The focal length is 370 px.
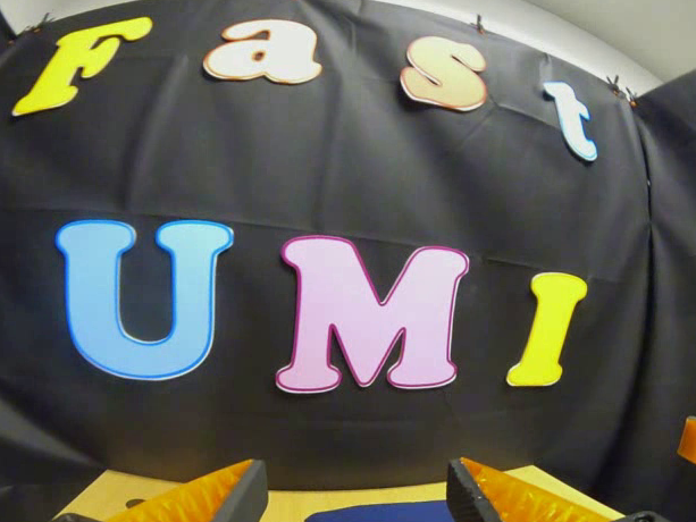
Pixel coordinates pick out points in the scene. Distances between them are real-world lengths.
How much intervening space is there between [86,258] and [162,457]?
49.1cm

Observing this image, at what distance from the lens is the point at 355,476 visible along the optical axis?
677 millimetres

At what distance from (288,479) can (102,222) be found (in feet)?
2.29

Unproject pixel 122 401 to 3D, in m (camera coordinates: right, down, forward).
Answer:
(-0.451, 0.293, 0.572)

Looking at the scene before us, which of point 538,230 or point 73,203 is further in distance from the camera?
point 538,230

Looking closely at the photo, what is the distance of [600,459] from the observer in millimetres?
707

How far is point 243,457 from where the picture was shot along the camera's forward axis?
630 mm

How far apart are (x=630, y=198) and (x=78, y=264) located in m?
1.35

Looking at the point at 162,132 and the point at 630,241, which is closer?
the point at 162,132

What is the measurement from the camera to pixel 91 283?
545 mm

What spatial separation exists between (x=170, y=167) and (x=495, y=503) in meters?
0.69

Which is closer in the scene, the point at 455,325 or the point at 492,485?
the point at 492,485

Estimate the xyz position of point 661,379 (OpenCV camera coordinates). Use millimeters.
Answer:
(835, 329, 660)

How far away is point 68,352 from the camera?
53.7 centimetres

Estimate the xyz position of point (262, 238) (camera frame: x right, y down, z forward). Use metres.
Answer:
(-0.145, -0.045, 0.619)

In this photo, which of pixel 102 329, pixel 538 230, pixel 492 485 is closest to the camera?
pixel 492 485

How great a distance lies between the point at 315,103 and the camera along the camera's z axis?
2.191 feet

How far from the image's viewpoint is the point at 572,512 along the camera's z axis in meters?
0.07

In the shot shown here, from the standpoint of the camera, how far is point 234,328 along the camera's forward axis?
1.974 feet

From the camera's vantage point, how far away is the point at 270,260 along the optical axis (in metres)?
0.62

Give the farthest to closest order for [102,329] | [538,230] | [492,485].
[538,230], [102,329], [492,485]

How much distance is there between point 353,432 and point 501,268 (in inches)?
19.16

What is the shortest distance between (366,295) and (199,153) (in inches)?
16.74
